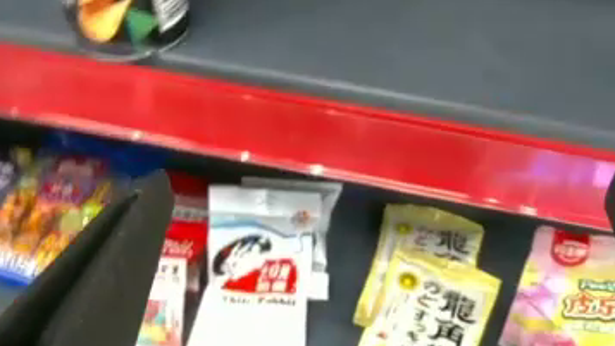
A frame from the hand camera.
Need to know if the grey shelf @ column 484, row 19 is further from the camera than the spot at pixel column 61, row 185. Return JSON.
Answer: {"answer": false}
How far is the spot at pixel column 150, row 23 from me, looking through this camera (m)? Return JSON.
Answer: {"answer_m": 0.293}
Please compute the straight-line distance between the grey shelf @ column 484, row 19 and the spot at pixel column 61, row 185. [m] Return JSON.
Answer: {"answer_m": 0.621}
